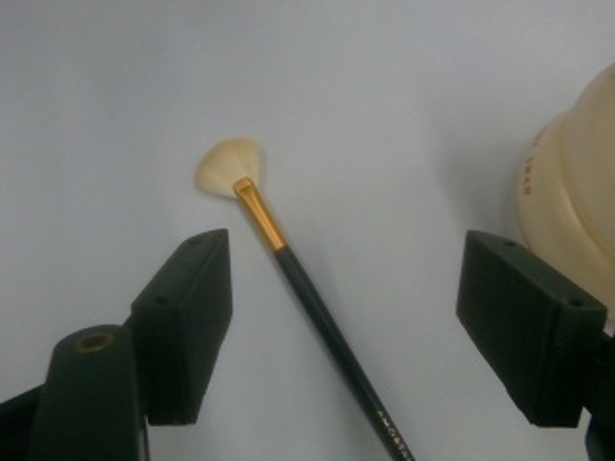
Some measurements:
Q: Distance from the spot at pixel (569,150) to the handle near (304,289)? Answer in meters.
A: 0.113 m.
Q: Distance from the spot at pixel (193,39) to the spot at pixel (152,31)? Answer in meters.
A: 0.021 m.
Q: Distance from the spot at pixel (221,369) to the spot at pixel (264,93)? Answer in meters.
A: 0.129 m.
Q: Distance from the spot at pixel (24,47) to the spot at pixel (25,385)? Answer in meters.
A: 0.157 m.
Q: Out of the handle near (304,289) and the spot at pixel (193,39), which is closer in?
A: The handle near (304,289).
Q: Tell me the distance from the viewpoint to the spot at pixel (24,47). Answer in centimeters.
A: 20.0 cm.
